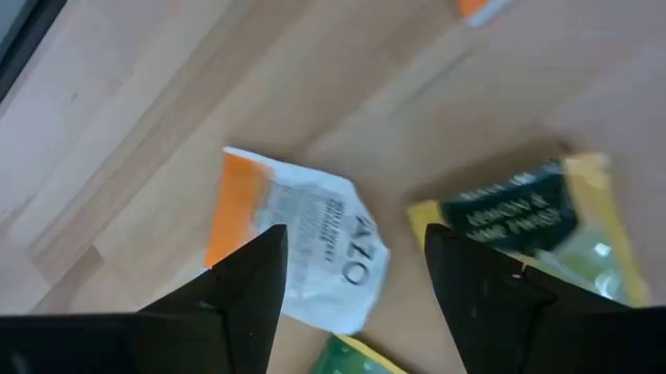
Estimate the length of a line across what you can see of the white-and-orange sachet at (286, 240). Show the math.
Actual size ≈ 8.1 cm
Edges: (212, 220), (386, 268)
Size in pixels = √((386 - 212)² + (268 - 220)²) = 180 px
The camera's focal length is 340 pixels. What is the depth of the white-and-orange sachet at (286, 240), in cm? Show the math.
Distance from the camera = focal length · actual size / size in pixels = 340 · 8.1 / 180 = 15.3 cm
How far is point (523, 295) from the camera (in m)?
0.062
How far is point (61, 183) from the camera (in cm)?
18.3
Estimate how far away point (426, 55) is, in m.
0.125
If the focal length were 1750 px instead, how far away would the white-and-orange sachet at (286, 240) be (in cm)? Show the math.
Distance from the camera = focal length · actual size / size in pixels = 1750 · 8.1 / 180 = 78.8 cm
